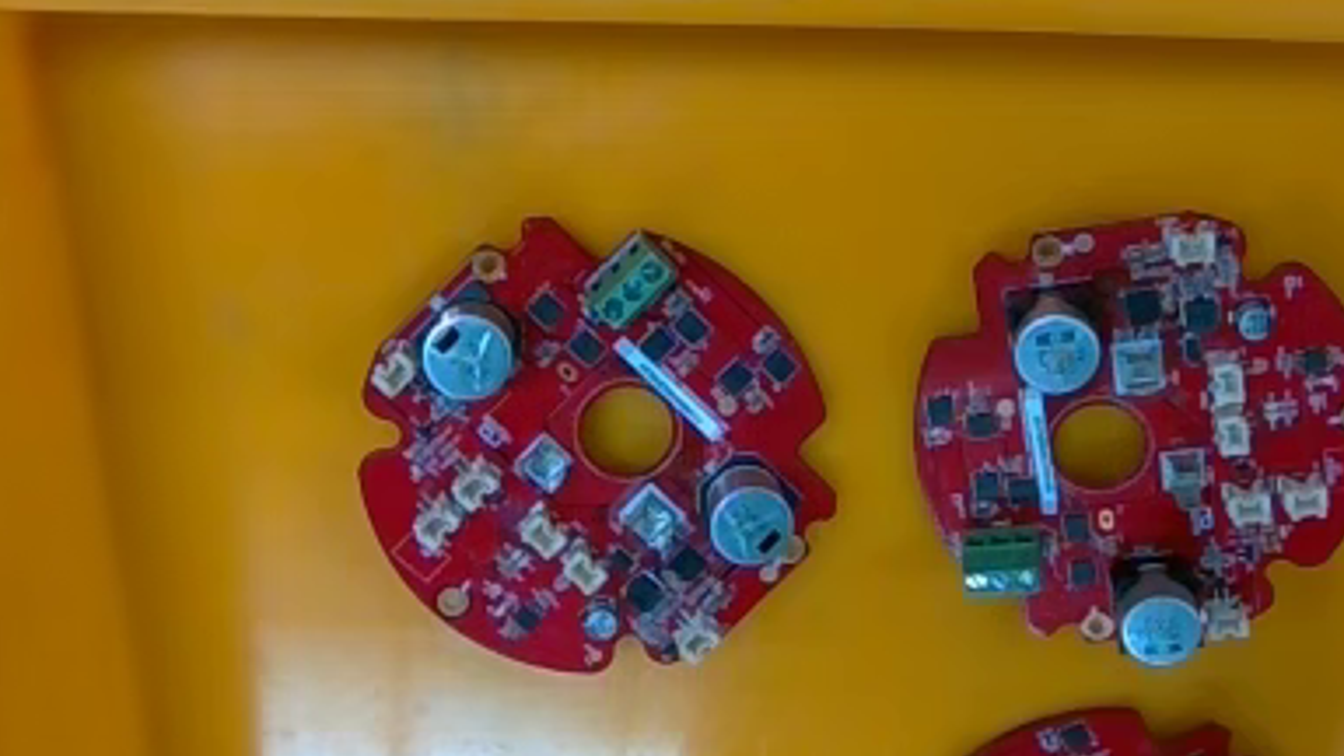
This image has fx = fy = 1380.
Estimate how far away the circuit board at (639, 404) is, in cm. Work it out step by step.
True span ≈ 9.1 cm
Endpoints: (435, 609), (752, 292)
Span in the image = √((752 - 435)² + (609 - 292)²) = 448 px
Depth = focal length × true span / span in the image = 1380 × 9.1 / 448 = 28.0 cm
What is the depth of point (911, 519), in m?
0.29
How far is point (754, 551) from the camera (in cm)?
26.7
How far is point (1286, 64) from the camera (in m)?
0.26
